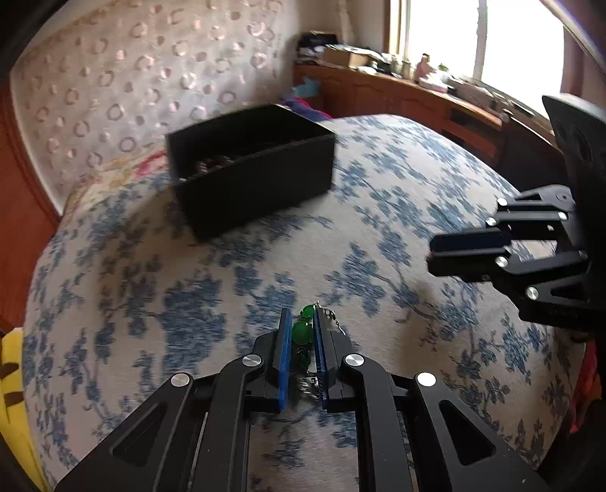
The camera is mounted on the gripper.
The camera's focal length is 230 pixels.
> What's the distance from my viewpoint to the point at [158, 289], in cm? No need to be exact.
Around 14 centimeters.
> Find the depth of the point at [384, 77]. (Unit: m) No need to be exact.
1.07 meters, roughly.
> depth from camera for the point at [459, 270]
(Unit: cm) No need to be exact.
Roughly 11 centimeters.
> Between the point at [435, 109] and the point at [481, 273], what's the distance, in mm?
Around 1314 millimeters, point to point.
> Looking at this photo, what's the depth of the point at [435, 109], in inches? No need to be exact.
Roughly 36 inches.
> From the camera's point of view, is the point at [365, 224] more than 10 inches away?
No.
